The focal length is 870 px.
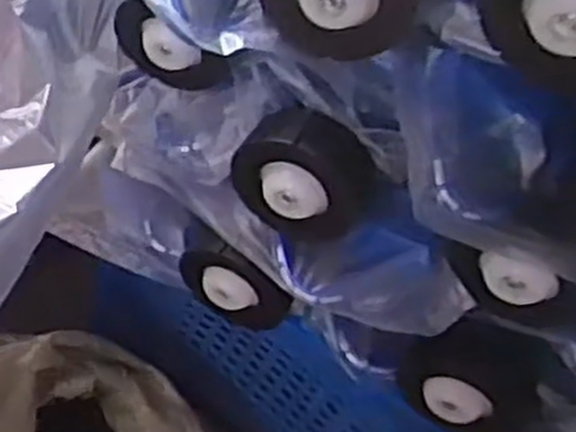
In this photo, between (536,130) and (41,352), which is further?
(41,352)

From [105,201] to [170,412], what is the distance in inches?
6.82

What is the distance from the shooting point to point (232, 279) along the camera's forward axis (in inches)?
19.82

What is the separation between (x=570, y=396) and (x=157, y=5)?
0.294 metres

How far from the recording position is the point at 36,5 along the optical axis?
441 mm

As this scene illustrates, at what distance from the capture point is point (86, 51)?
500mm

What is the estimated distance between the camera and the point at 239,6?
0.428 meters

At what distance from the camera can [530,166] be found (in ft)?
1.435

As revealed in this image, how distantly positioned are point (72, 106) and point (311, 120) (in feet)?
0.422

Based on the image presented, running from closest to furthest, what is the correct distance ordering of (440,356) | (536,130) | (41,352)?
1. (536,130)
2. (440,356)
3. (41,352)

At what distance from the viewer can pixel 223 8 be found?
1.396 feet

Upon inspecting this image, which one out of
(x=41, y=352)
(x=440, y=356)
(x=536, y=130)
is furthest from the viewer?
(x=41, y=352)

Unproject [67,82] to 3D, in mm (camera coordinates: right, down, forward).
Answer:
(-122, -75, 470)

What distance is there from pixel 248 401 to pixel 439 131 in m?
0.338

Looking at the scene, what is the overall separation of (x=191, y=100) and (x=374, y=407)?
23.8 cm

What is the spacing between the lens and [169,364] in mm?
714

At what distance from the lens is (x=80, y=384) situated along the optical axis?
1.976 ft

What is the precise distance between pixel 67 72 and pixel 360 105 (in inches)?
6.31

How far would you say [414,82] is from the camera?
0.431 m

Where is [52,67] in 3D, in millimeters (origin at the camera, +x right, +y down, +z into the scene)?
(-128, -82, 463)

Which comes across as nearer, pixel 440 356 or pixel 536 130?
pixel 536 130

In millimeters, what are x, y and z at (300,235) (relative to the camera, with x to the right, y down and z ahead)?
(5, 10, 478)
